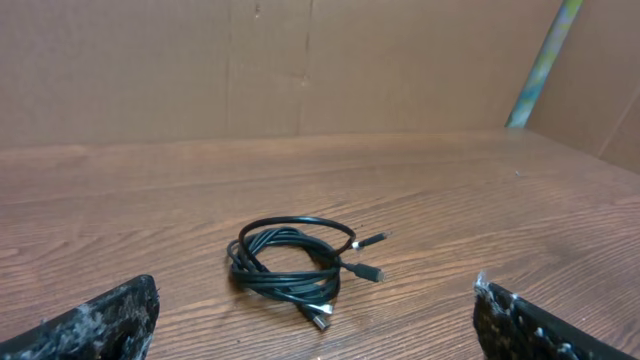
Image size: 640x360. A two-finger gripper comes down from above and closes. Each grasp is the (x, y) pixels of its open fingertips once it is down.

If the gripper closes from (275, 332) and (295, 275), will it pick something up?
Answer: Yes

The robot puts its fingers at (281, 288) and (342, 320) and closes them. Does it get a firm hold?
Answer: No

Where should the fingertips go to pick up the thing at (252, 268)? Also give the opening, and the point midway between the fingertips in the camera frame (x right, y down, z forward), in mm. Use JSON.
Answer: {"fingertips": [[310, 265], [363, 244]], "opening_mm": 72, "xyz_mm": [18, 79, 351]}

